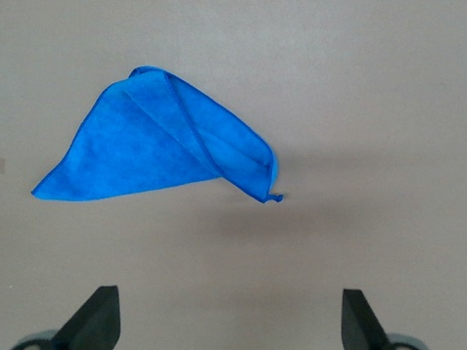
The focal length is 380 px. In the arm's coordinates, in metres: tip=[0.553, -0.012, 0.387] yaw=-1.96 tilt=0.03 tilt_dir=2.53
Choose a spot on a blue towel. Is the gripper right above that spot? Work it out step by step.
Blue towel: at (153, 133)
Going straight down, the gripper lands at: (250, 162)
Offset right in the picture ≈ -0.139 m
Offset up in the picture ≈ 0.043 m
Picture right, in the arm's axes = (cos(yaw), sin(yaw)) = (cos(-1.96), sin(-1.96)) = (-0.379, -0.925)
Picture up, in the arm's axes = (-sin(yaw), cos(yaw)) = (0.925, -0.379)
Move = offset right · picture right + offset up · picture up = -0.139 · (-0.379, -0.925) + 0.043 · (0.925, -0.379) = (0.092, 0.112) m
Goal = tip + move = (0.553, -0.012) + (0.092, 0.112) = (0.645, 0.100) m
Distance to move = √(0.092² + 0.112²) = 0.145 m
Lined up (within 0.02 m)? 0.145 ≥ 0.02, so no
